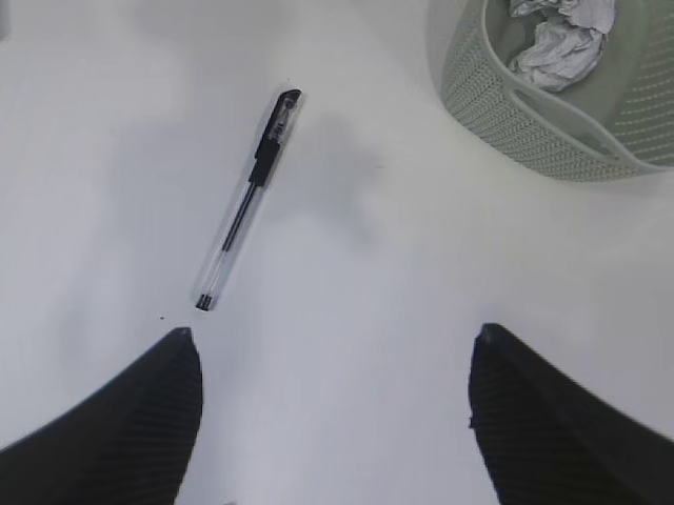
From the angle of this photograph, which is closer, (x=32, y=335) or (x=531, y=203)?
(x=32, y=335)

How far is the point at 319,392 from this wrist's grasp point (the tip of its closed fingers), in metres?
0.209

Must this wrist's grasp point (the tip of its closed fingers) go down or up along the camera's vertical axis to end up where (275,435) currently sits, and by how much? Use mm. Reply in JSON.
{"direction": "down", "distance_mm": 95}

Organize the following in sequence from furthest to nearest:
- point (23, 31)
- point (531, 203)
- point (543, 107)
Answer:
point (531, 203), point (23, 31), point (543, 107)

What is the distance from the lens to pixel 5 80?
0.306 m

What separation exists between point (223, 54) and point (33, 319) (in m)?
0.195

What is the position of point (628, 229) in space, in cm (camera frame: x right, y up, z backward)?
(20.7, 0.2, -37.3)

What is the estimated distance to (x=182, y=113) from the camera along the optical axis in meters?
0.323

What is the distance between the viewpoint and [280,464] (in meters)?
0.307

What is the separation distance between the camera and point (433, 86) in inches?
14.12

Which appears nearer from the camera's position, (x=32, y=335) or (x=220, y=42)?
(x=32, y=335)

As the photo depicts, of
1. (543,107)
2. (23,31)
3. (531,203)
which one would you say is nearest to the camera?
(543,107)

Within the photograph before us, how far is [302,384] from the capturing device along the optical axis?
31.6cm

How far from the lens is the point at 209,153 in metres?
0.323

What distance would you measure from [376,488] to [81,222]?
0.777 feet

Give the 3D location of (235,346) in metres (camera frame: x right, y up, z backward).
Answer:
(-0.062, -0.068, -0.311)

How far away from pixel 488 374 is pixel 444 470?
25.0cm

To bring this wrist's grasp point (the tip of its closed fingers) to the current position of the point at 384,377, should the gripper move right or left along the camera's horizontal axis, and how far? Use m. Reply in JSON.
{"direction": "right", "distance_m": 0.030}

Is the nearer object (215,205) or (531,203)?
(215,205)

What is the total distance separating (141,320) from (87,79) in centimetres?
14.9

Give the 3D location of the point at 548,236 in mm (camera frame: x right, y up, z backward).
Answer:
(145, -2, -360)

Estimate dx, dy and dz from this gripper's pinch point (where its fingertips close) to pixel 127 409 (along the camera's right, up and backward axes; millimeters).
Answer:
(-32, -3, 38)

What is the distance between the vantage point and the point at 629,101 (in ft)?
1.235

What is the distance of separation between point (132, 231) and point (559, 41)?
0.297 metres

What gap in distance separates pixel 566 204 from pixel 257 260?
0.718ft

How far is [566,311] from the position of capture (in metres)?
0.355

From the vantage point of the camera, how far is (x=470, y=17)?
29.5cm
